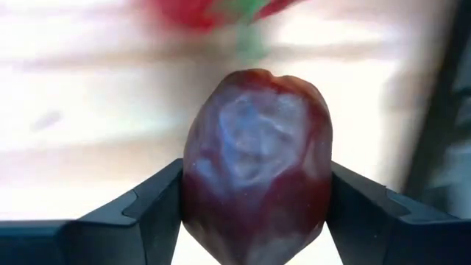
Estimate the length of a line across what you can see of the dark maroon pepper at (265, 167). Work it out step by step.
Actual span ≈ 5.2 cm
Opposite edges: (184, 165), (330, 169)
Apparent span = √((330 − 184)² + (169 − 165)²) = 146 px
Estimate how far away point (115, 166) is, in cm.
12.8
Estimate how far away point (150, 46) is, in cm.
10.9
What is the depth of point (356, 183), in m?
0.079
